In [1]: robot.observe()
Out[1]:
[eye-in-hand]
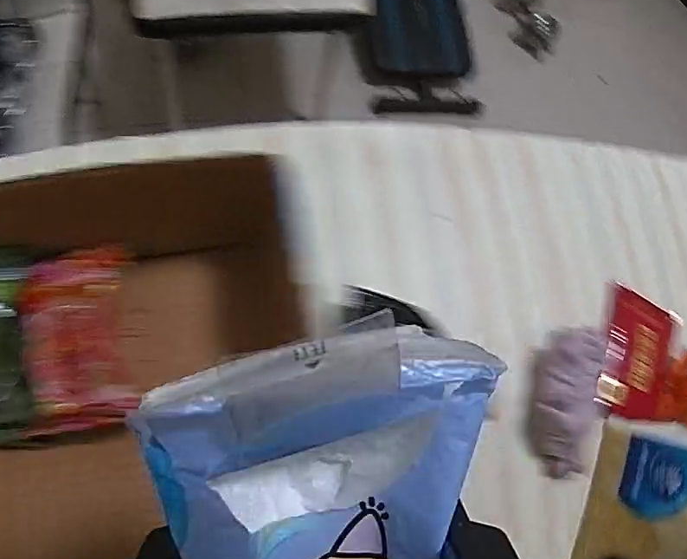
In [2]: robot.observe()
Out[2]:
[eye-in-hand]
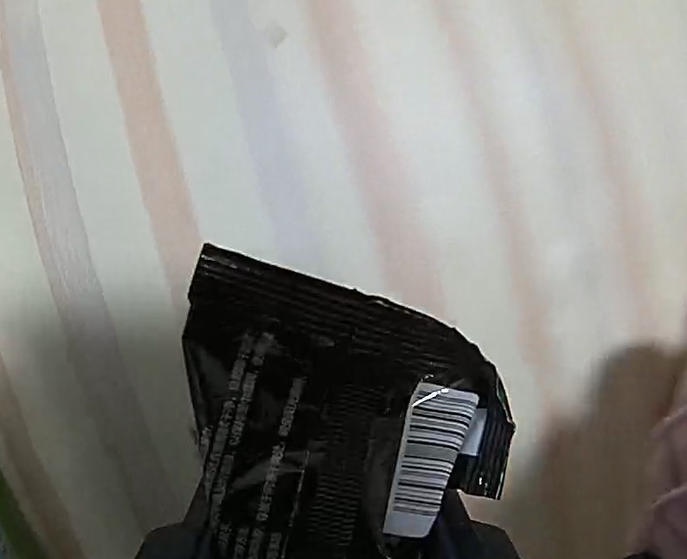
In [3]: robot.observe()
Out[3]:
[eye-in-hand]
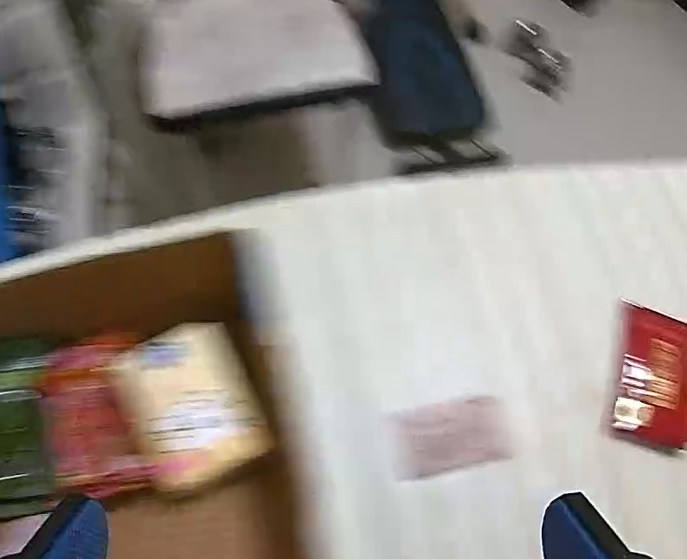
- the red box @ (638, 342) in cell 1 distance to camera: 0.40 m
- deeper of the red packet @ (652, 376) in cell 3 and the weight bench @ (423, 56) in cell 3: The weight bench
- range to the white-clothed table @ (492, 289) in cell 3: 0.40 m
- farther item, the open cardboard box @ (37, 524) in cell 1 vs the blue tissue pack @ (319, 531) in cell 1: The open cardboard box
